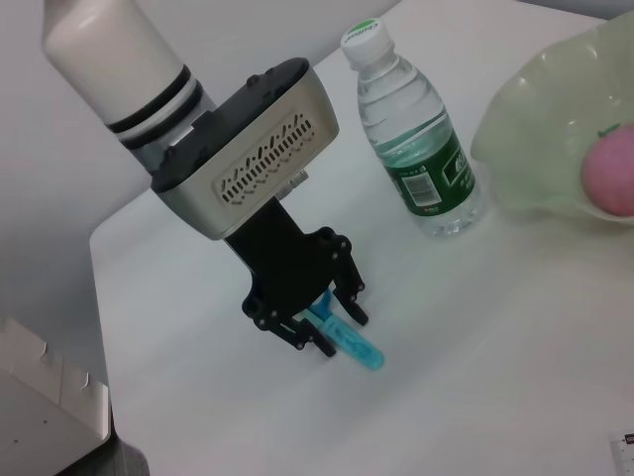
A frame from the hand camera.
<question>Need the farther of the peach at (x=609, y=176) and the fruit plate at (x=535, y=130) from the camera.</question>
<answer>fruit plate</answer>
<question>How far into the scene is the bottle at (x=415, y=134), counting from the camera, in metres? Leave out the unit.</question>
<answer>0.425</answer>
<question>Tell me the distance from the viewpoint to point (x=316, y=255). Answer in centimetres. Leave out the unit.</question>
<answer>39.7</answer>
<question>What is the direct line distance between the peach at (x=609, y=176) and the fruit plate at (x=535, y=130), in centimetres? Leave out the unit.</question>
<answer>10.7</answer>
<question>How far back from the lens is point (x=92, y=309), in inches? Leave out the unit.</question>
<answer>35.5</answer>
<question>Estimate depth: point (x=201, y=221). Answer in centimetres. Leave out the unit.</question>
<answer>31.8</answer>
